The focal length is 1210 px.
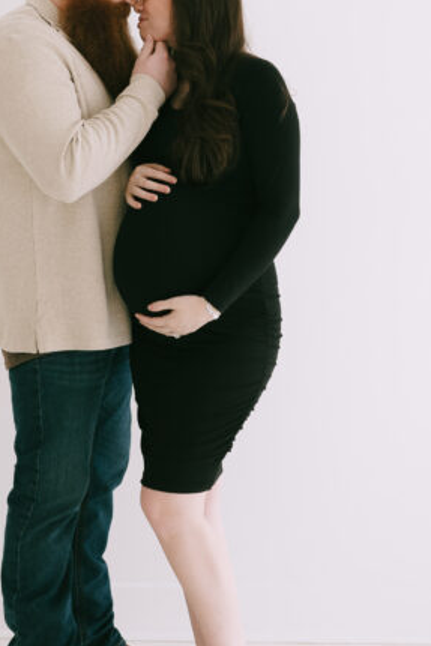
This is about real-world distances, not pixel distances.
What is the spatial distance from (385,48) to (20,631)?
1501 millimetres

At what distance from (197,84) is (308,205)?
66 cm

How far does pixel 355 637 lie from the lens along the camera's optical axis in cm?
296

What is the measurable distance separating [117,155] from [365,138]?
80 centimetres

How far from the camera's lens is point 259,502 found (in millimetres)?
2932

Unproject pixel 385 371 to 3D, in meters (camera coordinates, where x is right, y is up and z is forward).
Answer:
(0.40, -0.11, 2.90)

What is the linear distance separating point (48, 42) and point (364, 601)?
1539mm

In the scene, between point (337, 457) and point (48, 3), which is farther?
point (337, 457)

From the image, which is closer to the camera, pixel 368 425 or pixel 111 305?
pixel 111 305

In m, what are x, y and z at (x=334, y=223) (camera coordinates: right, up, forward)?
(0.27, 0.23, 2.82)

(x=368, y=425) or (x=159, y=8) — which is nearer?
(x=159, y=8)

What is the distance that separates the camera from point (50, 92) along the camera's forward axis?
2.18 metres

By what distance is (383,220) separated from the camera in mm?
2832

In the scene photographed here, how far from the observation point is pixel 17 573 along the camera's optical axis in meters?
2.46

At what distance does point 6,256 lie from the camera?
7.67 feet

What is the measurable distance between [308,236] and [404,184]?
25 centimetres

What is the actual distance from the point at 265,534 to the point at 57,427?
0.76 metres

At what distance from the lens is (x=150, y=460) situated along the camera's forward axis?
2394 mm

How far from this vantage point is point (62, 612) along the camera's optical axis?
97.6 inches

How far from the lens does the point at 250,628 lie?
295 centimetres

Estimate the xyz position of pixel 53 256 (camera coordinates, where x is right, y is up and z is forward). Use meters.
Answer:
(-0.31, 0.13, 2.31)
